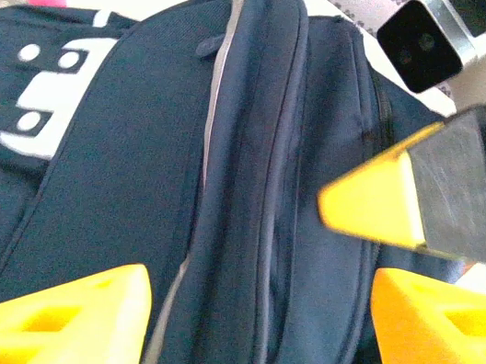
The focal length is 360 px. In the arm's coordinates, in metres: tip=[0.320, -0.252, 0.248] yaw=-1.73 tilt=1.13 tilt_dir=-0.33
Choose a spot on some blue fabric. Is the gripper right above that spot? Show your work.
Blue fabric: pixel (246, 206)
Spot straight below the gripper: (212, 327)
Gap right in the picture: about 0.005 m
Gap up in the picture: about 0.040 m
Picture right, in the arm's axes = (cos(yaw), sin(yaw)) = (cos(-1.73), sin(-1.73)) = (-0.159, -0.987)
Picture up, in the arm's axes = (-sin(yaw), cos(yaw)) = (0.987, -0.159)
Move = gap right * picture right + gap up * picture up = 0.005 * (-0.159, -0.987) + 0.040 * (0.987, -0.159) = (0.039, -0.011) m
Goal = tip + move = (0.320, -0.252) + (0.039, -0.011) = (0.359, -0.263) m
Distance to move = sqrt(0.039^2 + (-0.011)^2) = 0.041 m
Lined up (within 0.02 m)? 0.041 >= 0.02, so no
